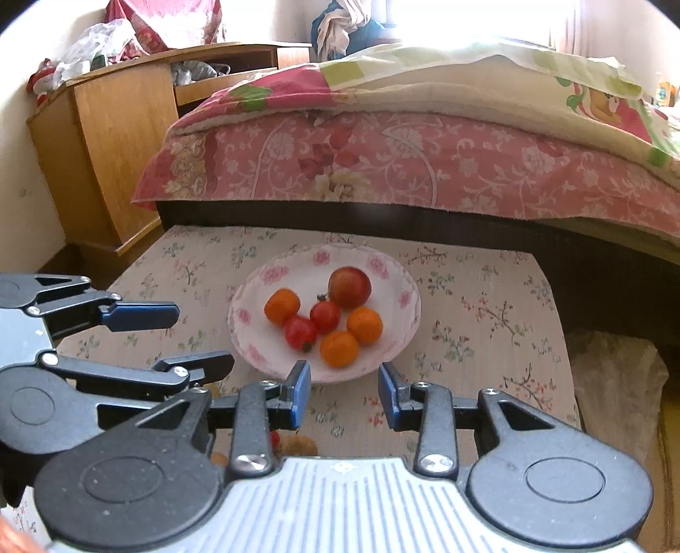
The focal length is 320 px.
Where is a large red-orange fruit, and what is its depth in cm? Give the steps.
Position in the image: (348, 283)
Endpoints: (328, 287), (371, 287)
Apparent size = 371 - 328 = 43 px
True size: about 4.1 cm
Depth = focal length * true size / apparent size = 320 * 4.1 / 43 = 30.5 cm
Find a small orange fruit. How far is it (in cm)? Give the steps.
Position in the image: (338, 348)
Endpoints: (326, 336), (352, 362)
Apparent size = sqrt((352 - 326)^2 + (362 - 336)^2) = 37 px
True size: about 3.0 cm
Depth = focal length * true size / apparent size = 320 * 3.0 / 37 = 25.9 cm
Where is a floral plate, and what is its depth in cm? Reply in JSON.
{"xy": [303, 269], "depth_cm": 35.5}
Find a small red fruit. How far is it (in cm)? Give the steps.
Position in the image: (298, 329)
Endpoints: (293, 348), (305, 318)
Apparent size = sqrt((305 - 293)^2 + (348 - 318)^2) = 32 px
True size: about 2.8 cm
Depth = focal length * true size / apparent size = 320 * 2.8 / 32 = 28.0 cm
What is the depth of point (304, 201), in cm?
41.3
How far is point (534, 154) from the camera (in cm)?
29.5
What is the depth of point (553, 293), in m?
0.375
